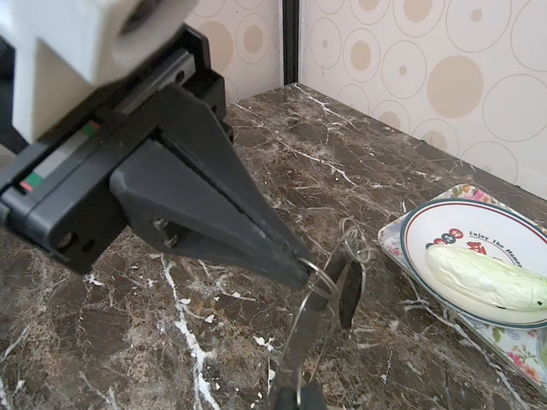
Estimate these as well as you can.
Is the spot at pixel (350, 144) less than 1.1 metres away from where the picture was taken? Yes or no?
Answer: yes
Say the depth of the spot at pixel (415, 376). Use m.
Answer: 0.310 metres
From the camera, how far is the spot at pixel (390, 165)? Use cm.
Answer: 58.0 centimetres
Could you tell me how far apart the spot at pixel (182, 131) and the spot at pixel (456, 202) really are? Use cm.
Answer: 45.0 centimetres
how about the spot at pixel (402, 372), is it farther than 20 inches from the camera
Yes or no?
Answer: no
